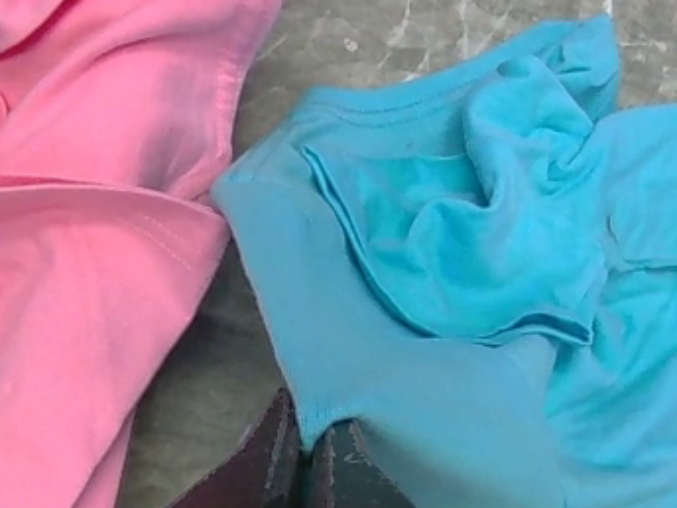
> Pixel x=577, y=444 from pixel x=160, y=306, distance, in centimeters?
20.2
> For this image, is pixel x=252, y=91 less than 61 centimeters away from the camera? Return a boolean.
True
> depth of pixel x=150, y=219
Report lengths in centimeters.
25.5
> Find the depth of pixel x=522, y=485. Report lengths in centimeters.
22.4
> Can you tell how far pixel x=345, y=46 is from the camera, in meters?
0.402
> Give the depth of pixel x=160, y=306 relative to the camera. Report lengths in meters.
0.255
